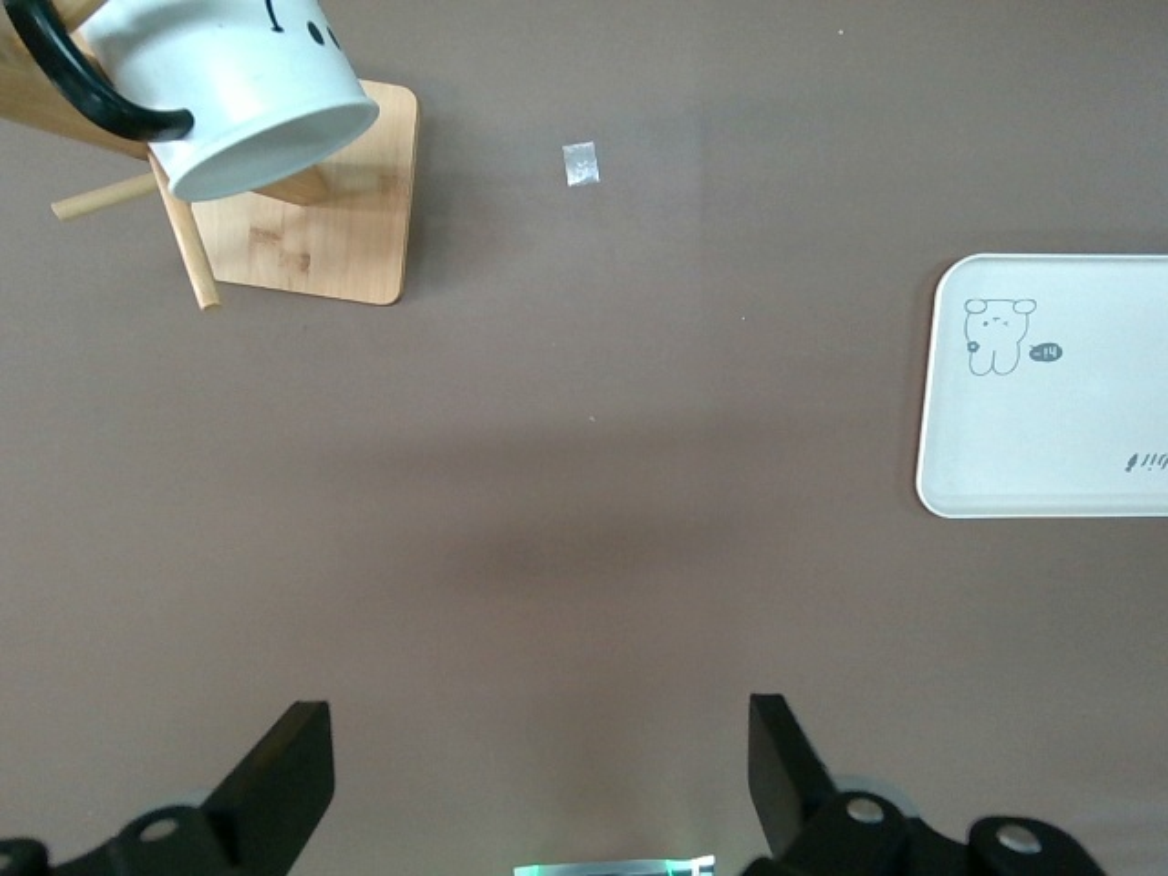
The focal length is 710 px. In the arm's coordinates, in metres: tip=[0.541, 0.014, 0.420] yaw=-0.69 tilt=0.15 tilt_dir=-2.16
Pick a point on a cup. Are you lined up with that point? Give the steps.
Cup: pixel (229, 83)
Where the gripper would land: (569, 399)
Offset right in the image ≈ -0.119 m
Offset up in the image ≈ 0.170 m
Image right, in the arm's axes = (cos(yaw), sin(yaw)) = (cos(-0.69), sin(-0.69)) = (0.771, -0.637)
Image up, in the arm's axes = (-sin(yaw), cos(yaw)) = (0.637, 0.771)
Move = offset right × image right + offset up × image up = -0.119 × (0.771, -0.637) + 0.170 × (0.637, 0.771) = (0.017, 0.207) m
New position = tip + move = (0.541, 0.014) + (0.017, 0.207) = (0.558, 0.221) m
Distance to move = √(0.017² + 0.207²) = 0.208 m
Lined up (within 0.02 m)? 0.208 ≥ 0.02, so no
